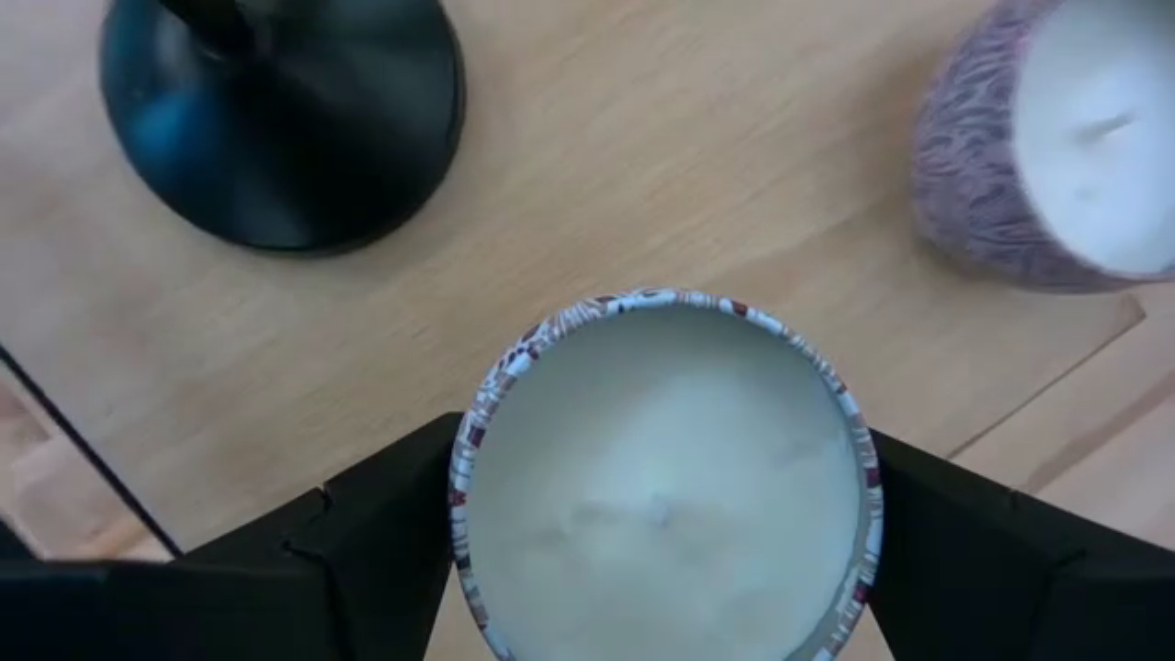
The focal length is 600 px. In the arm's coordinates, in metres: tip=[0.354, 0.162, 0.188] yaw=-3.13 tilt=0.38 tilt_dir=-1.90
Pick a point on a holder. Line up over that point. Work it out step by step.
Holder: pixel (276, 111)
Going straight down, the gripper lands at: (647, 440)
Offset right in the image ≈ -0.069 m
Offset up in the image ≈ 0.062 m
Image right, in the arm's axes = (cos(yaw), sin(yaw)) = (cos(-3.13), sin(-3.13)) = (-1.000, -0.012)
Image up, in the arm's axes = (-sin(yaw), cos(yaw)) = (0.012, -1.000)
Move = offset right * image right + offset up * image up = -0.069 * (-1.000, -0.012) + 0.062 * (0.012, -1.000) = (0.070, -0.061) m
New position = tip + move = (0.354, 0.162) + (0.070, -0.061) = (0.424, 0.101) m
Distance to move = sqrt(0.070^2 + (-0.061)^2) = 0.093 m
Lined up before the move (within 0.02 m)? 0.093 >= 0.02, so no
